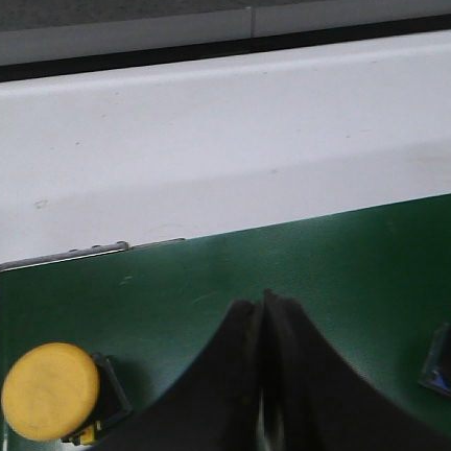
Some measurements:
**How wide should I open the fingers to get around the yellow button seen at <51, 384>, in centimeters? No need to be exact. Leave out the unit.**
4

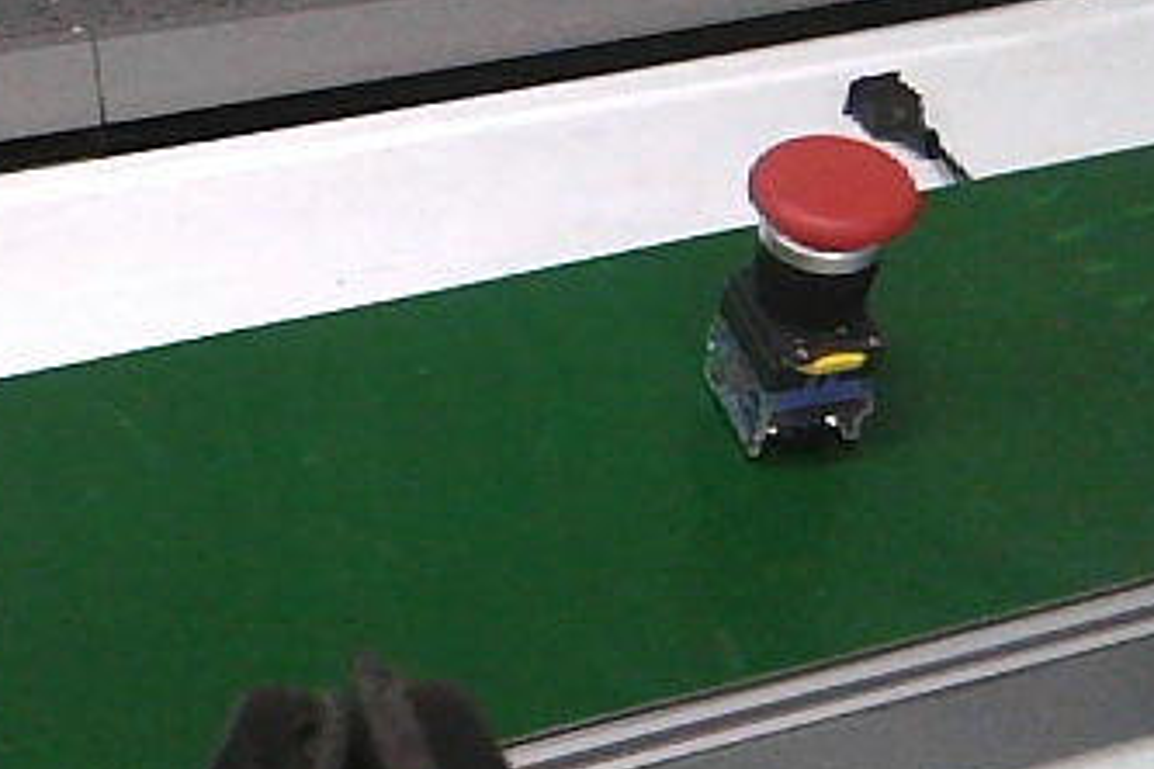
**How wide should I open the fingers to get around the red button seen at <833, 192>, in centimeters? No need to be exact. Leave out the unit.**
4

